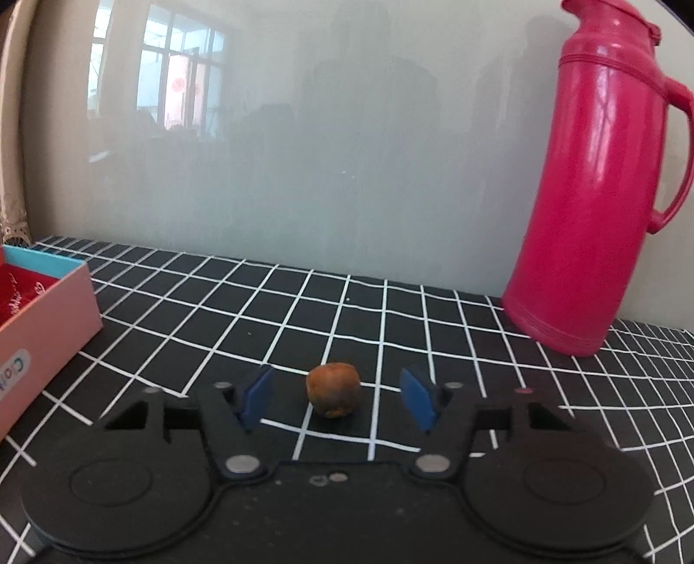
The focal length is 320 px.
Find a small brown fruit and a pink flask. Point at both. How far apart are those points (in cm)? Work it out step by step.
Small brown fruit: at (333, 389), depth: about 16.7 cm
Pink flask: at (594, 182), depth: about 19.9 cm
Gap across the image: about 26.5 cm
Depth gap = 19.9 - 16.7 = 3.2 cm
Distance = sqrt(gap across the image^2 + depth gap^2) = sqrt(26.5^2 + 3.2^2) = 26.7 cm
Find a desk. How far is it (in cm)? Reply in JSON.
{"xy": [434, 330], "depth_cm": 26.8}
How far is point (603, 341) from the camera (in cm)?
25.5
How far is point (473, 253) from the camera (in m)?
0.34
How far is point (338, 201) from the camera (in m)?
0.34
